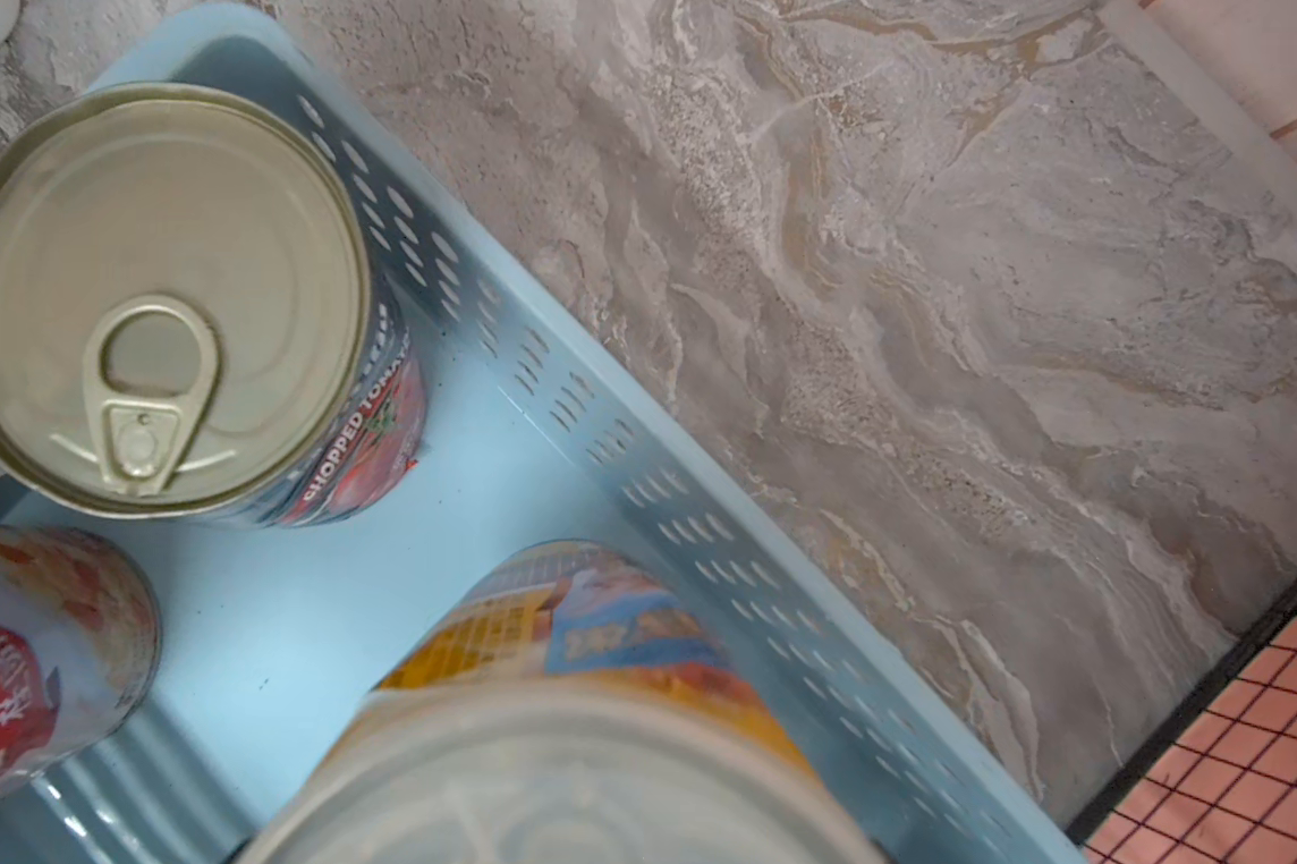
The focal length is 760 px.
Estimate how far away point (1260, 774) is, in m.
0.222
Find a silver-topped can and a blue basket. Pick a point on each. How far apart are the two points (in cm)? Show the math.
Silver-topped can: at (180, 361), depth: about 13.9 cm
Blue basket: at (558, 456), depth: about 24.7 cm
Difference in the image plane: about 7.0 cm
Depth difference = 24.7 - 13.9 = 10.8 cm
Total distance = sqrt(difference in the image plane^2 + depth difference^2) = sqrt(7.0^2 + 10.8^2) = 12.9 cm
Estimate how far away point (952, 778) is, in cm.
18.0
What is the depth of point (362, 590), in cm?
24.1
